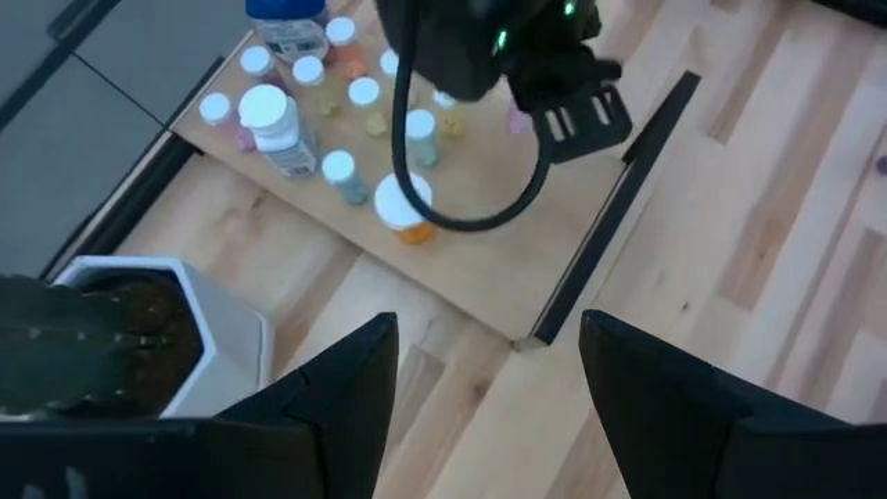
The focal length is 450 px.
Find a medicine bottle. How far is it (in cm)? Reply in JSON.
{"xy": [269, 111], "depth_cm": 35.5}
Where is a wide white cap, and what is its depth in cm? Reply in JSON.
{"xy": [398, 215], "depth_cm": 34.6}
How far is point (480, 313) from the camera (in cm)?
39.0
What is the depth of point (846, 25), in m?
0.495
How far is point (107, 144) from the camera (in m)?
1.556
